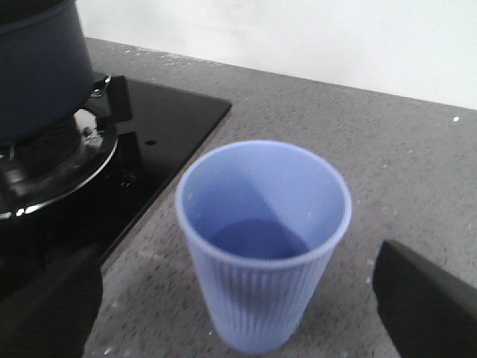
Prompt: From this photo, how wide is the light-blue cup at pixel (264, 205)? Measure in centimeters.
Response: Best guess: 7.6 cm.

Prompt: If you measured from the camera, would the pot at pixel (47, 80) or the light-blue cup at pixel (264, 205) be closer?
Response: The light-blue cup is closest.

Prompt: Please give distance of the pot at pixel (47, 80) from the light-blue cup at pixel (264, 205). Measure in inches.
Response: Close to 7.0 in.

